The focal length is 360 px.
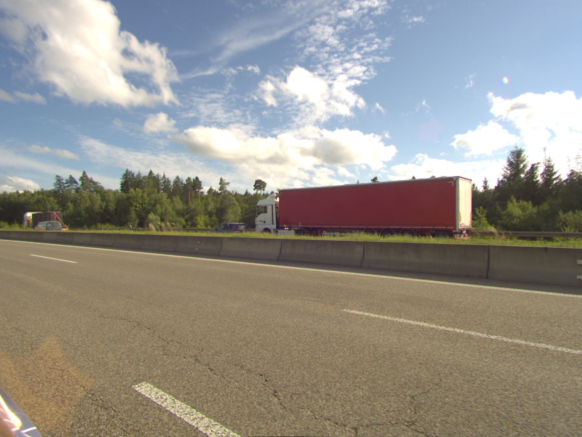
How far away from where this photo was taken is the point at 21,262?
14647mm

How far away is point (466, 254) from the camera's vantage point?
9428 mm

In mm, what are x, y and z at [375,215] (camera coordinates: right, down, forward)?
(5493, -231, 23499)

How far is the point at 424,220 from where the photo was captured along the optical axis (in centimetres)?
2147

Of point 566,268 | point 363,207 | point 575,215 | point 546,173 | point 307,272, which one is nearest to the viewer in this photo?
point 566,268

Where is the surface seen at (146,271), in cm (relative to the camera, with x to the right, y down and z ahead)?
(-444, 158, 1110)

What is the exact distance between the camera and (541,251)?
329 inches

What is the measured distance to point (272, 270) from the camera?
428 inches

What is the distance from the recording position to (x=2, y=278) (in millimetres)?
9987

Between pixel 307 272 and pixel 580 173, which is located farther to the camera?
pixel 580 173

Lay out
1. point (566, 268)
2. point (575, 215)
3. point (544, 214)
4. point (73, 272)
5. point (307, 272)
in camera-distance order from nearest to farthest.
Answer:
point (566, 268), point (307, 272), point (73, 272), point (575, 215), point (544, 214)

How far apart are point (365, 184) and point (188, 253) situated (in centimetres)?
1246

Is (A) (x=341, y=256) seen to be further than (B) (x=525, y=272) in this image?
Yes

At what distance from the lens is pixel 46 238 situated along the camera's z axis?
102 ft

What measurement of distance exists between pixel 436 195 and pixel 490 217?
306 centimetres

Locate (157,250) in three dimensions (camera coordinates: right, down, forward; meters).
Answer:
(-6.96, 1.61, 18.88)

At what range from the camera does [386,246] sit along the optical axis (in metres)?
10.8

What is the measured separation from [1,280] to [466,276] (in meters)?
12.1

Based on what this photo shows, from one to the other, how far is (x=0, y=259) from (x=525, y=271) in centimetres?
1967

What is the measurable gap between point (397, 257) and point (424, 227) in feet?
38.9

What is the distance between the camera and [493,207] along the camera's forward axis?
19.1 meters

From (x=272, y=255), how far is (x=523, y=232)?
18800 mm
